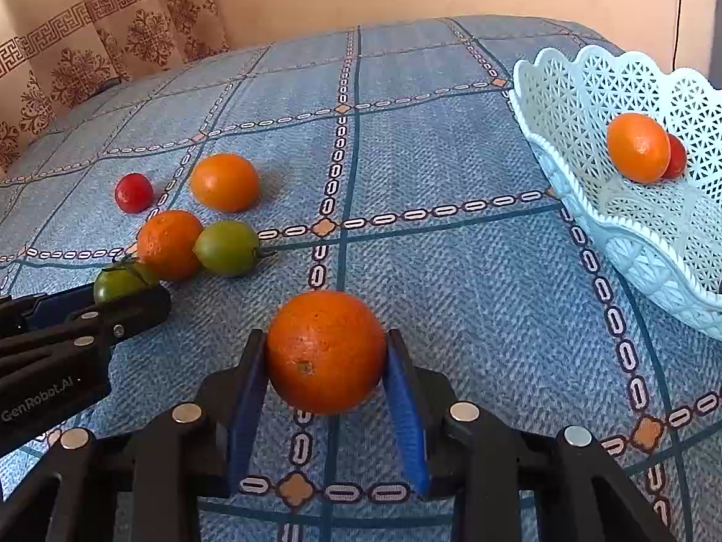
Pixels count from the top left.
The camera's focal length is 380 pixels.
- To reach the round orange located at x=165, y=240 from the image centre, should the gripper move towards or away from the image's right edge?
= away from
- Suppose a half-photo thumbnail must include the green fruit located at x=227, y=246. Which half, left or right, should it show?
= left
